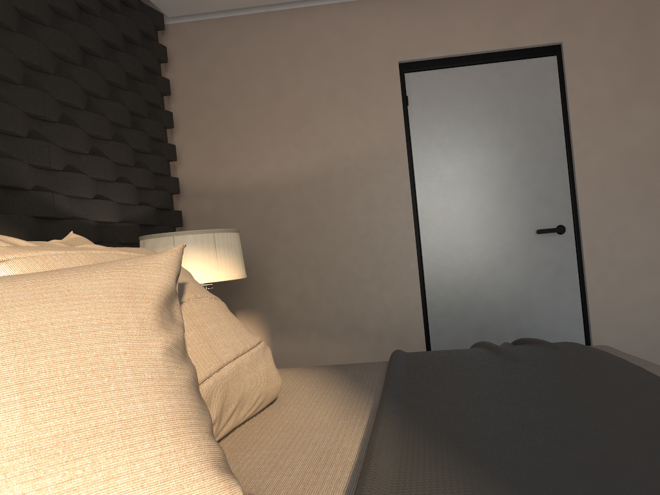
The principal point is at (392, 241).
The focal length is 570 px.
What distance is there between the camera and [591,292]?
341cm

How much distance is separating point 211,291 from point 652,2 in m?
3.22

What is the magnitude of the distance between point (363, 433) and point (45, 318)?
58cm

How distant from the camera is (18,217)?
6.62ft

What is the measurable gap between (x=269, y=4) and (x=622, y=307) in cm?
282

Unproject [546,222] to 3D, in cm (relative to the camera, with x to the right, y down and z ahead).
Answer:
(95, -12, 348)

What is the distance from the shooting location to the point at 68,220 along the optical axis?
234 cm

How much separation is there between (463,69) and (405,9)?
0.51 m

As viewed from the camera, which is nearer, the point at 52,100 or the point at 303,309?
the point at 52,100

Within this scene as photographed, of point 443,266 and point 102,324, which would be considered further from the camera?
point 443,266

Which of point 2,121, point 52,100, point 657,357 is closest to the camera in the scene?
point 2,121

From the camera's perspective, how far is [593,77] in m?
3.41

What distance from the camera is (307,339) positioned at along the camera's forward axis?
353 cm

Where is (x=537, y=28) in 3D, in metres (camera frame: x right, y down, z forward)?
(0.88, -1.30, 3.44)

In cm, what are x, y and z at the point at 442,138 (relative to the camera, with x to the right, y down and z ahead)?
(31, -64, 353)

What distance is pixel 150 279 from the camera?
820 millimetres

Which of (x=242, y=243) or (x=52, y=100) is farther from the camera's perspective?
(x=242, y=243)

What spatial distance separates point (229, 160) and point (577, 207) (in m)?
2.18

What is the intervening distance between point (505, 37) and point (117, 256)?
9.70 feet

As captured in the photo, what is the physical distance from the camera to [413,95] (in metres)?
3.54

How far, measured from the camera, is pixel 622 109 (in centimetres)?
340

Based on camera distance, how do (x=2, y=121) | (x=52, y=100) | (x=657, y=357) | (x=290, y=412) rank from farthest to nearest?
(x=657, y=357) > (x=52, y=100) > (x=2, y=121) > (x=290, y=412)

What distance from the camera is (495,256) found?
11.5 ft
